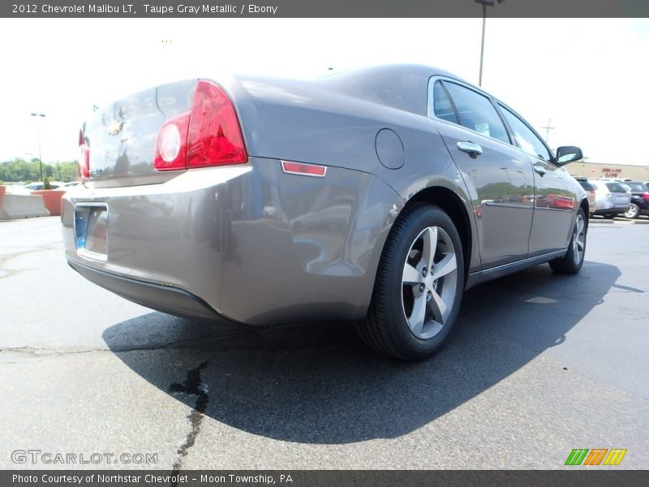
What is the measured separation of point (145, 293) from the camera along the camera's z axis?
1.86 m

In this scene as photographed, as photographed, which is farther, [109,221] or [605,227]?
[605,227]

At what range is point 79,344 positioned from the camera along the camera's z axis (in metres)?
2.64

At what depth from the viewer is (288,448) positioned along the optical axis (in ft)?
5.35

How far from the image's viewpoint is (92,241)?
7.06 feet

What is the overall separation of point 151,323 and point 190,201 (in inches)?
65.1

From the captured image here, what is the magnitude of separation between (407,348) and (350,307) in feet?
1.50

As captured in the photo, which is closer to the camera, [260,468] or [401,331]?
[260,468]

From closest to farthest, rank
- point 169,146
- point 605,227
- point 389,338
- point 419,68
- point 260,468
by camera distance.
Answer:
point 260,468, point 169,146, point 389,338, point 419,68, point 605,227

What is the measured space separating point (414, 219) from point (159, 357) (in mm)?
1542

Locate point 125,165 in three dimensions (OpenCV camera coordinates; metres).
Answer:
(-0.89, -0.35, 2.01)

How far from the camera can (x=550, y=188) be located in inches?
149

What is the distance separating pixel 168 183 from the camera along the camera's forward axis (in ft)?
5.80

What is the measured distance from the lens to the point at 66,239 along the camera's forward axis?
2398mm

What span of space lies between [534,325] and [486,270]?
1.82 ft

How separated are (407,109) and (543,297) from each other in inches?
94.3

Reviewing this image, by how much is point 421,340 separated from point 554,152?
10.6 feet

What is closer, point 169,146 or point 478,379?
point 169,146

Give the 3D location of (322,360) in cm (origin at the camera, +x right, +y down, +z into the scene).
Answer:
(-1, 62, 239)

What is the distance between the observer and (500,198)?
9.66 ft

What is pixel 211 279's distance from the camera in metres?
1.64

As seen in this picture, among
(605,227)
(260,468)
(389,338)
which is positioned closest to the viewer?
(260,468)

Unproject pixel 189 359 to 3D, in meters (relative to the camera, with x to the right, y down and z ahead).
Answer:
(-0.72, 0.62, 2.39)
